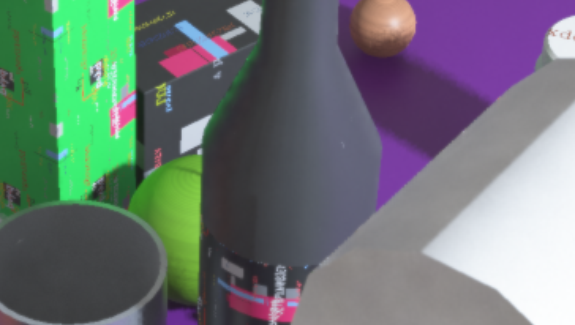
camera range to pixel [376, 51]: 117.1 centimetres.
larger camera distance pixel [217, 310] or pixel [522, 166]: Pixel [217, 310].
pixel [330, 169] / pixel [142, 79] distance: 26.3 centimetres.
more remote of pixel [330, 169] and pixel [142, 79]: Pixel [142, 79].
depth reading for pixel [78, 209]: 92.4 centimetres.
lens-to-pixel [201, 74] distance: 105.1 centimetres.
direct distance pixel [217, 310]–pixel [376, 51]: 35.3 centimetres.
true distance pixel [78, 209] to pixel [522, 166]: 41.0 centimetres.
